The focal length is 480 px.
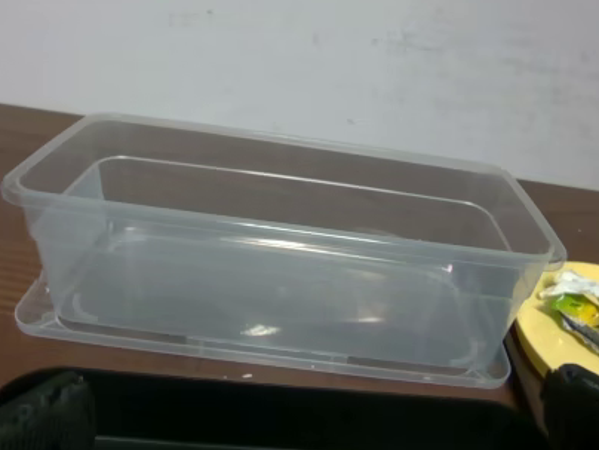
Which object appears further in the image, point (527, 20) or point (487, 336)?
point (527, 20)

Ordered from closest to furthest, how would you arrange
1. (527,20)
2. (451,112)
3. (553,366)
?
(553,366), (527,20), (451,112)

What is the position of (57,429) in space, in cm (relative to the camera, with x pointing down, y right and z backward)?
(3.7, -4.4, -8.7)

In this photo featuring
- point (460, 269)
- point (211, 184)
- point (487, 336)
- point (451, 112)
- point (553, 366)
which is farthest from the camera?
point (451, 112)

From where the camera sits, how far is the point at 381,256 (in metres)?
0.263

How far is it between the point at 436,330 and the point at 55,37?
0.537 m

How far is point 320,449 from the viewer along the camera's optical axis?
261mm

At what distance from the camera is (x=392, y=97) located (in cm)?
56.6

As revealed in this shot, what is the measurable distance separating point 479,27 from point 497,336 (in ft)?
1.206

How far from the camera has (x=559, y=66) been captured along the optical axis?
20.91 inches

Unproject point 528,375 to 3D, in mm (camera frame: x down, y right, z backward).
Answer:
(101, 155, -319)

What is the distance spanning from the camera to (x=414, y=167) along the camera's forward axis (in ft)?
1.210

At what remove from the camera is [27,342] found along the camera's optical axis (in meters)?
0.305

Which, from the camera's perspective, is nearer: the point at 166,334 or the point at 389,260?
the point at 389,260

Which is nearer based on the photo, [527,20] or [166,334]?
[166,334]

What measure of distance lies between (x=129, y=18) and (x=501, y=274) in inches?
19.30

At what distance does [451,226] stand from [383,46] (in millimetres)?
251

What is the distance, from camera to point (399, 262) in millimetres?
265

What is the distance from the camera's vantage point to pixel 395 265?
0.875 ft

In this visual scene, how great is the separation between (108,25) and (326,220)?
0.362 metres

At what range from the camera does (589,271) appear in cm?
40.8

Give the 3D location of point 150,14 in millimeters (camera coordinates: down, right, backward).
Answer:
(-236, -167, -542)

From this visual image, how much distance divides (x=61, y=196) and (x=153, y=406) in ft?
0.390
